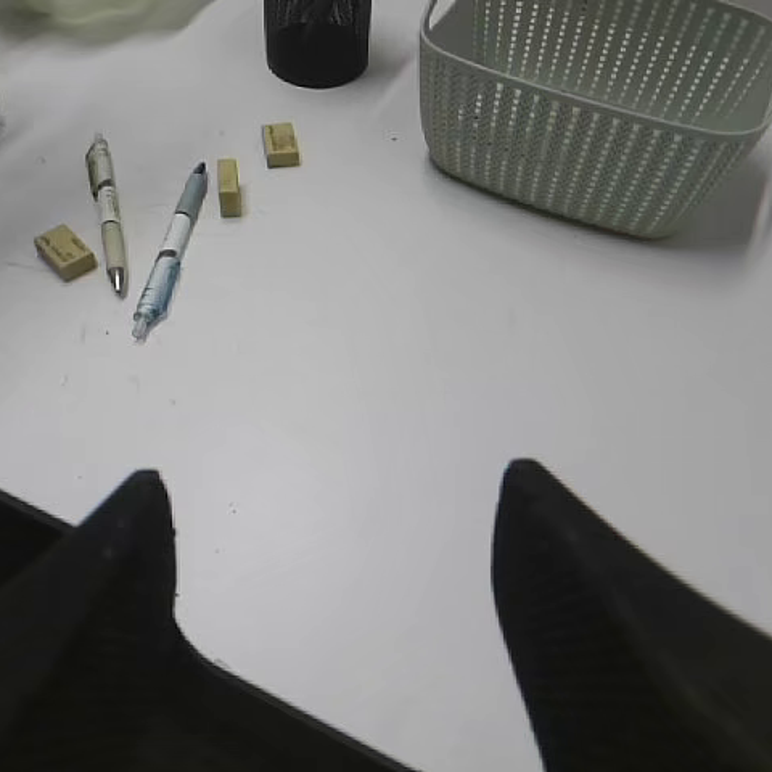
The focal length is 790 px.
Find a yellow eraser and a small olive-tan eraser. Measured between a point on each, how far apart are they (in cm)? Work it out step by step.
Yellow eraser: pixel (58, 245), depth ~ 45.5 cm
Small olive-tan eraser: pixel (230, 197), depth ~ 47.9 cm
Offset across the image ~ 10.1 cm
Depth offset = 47.9 - 45.5 = 2.4 cm
Total distance = sqrt(offset across the image**2 + depth offset**2) = sqrt(10.1**2 + 2.4**2) = 10.4 cm
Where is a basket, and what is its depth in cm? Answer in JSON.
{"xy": [605, 113], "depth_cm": 42.1}
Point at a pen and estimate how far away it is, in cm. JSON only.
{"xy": [155, 301], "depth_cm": 43.8}
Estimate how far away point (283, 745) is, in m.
0.329
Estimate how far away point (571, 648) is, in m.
0.091
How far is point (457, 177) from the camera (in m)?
0.515
